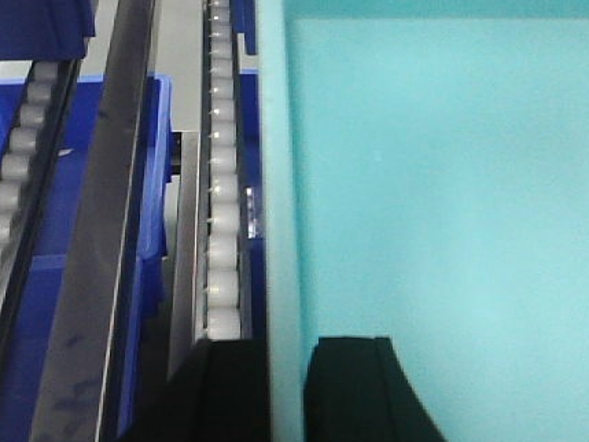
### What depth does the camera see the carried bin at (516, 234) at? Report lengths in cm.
20.9 centimetres

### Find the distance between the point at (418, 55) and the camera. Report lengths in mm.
233 millimetres

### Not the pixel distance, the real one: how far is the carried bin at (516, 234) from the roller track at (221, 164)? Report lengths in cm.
41.3 centimetres

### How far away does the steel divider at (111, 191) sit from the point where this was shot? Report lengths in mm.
489 millimetres

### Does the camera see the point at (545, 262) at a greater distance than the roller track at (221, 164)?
Nope

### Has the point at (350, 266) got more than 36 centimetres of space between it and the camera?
Nope

